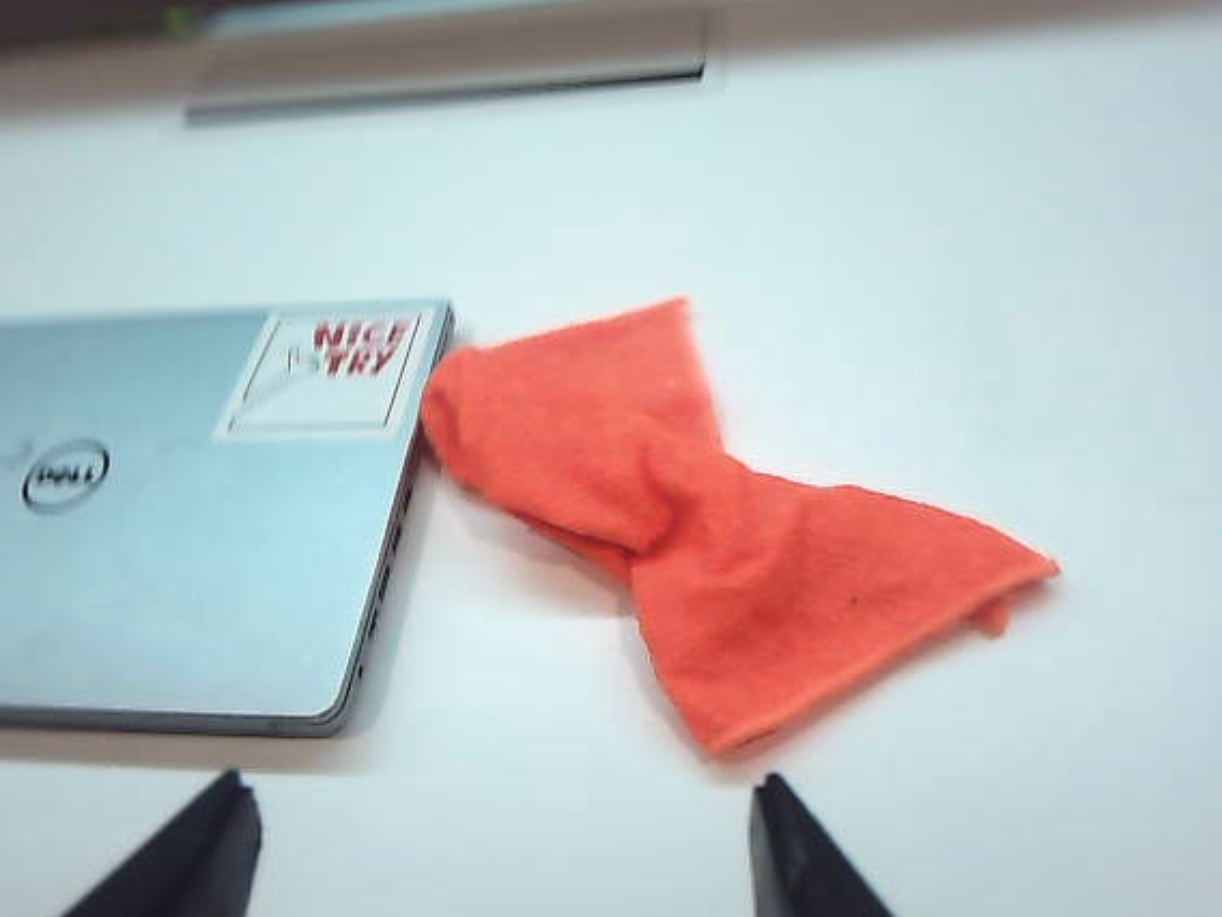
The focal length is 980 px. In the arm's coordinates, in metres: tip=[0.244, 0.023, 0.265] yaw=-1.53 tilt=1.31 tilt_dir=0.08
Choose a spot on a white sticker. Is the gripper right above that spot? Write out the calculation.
White sticker: pixel (325, 373)
Going straight down, the gripper lands: below the image
Error right in the image: about -0.160 m
Error up in the image: about 0.305 m
Image right, in the arm's axes = (cos(yaw), sin(yaw)) = (cos(-1.53), sin(-1.53)) = (0.041, -0.999)
Image up, in the arm's axes = (-sin(yaw), cos(yaw)) = (0.999, 0.041)
Move = error right * image right + error up * image up = -0.160 * (0.041, -0.999) + 0.305 * (0.999, 0.041) = (0.298, 0.172) m
Target = tip + move = (0.244, 0.023) + (0.298, 0.172) = (0.542, 0.195) m
Distance to move = sqrt(0.298^2 + 0.172^2) = 0.344 m
Lined up (within 0.02 m)? 0.344 >= 0.02, so no
